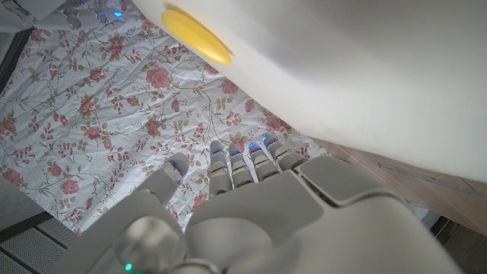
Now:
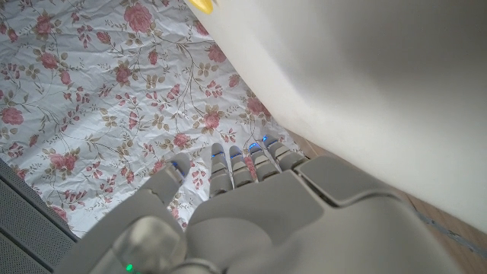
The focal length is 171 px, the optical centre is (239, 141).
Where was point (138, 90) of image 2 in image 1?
[168, 137]
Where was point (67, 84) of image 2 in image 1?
[109, 148]
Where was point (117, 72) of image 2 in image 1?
[148, 127]
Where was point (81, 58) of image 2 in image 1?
[117, 124]
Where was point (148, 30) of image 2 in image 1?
[168, 84]
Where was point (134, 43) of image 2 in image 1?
[157, 99]
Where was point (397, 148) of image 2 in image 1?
[437, 141]
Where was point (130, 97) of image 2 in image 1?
[162, 145]
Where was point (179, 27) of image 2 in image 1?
[193, 74]
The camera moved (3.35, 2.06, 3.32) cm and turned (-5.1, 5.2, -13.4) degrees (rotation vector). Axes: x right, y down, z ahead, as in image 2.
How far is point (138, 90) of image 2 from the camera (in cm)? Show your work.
Match in image 1: (168, 137)
Lens distortion: small
Corrected for the turn = (168, 137) rotated by (5.1, -5.2, 13.4) degrees = (153, 102)
Shift in x = 153 − 138 = 15 px
Pixels from centre = 153 − 239 = -86 px
Depth = (focal length × move right − pixels from centre × move ahead) ÷ shift = (171 × 3.35 − (-86) × 3.32) ÷ 15 = (572.85 − (-285.52)) ÷ 15 = 858.37 ÷ 15 = 57.2 cm
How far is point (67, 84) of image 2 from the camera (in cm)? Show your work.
Match in image 1: (109, 148)
Lens distortion: small, but non-square pixels can throw off triangulation
Estimated depth ≈ 58.0 cm
